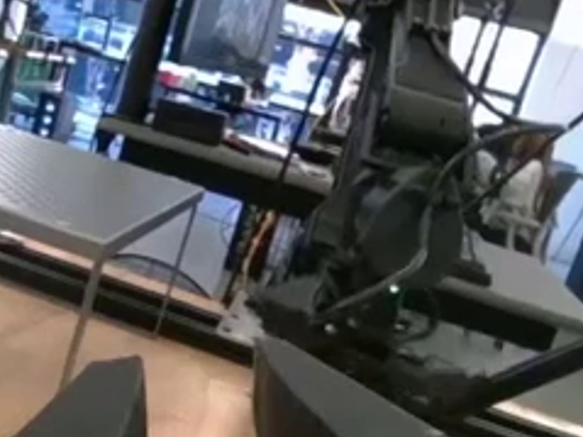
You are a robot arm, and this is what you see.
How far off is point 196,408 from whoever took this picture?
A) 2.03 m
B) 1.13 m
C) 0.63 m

C)

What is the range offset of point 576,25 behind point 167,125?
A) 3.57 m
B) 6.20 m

A)

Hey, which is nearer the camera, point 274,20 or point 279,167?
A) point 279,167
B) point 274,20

A)

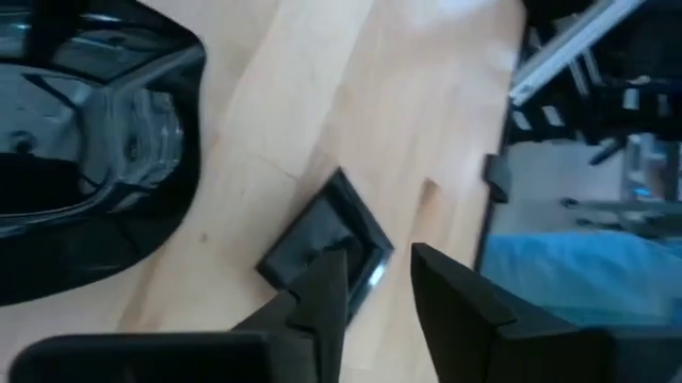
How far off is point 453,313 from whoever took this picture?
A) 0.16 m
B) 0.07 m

B)

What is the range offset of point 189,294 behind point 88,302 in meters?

0.02 m

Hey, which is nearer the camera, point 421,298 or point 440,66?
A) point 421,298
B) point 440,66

A)

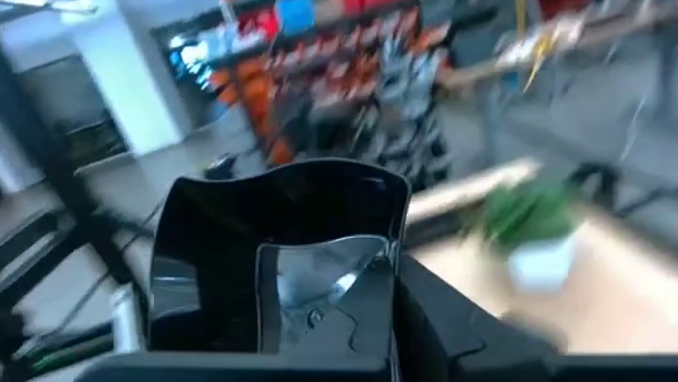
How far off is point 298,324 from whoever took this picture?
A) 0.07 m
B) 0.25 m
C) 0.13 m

C)

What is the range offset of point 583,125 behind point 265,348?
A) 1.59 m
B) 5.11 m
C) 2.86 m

C)

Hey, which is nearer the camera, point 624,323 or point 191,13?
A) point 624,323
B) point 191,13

A)

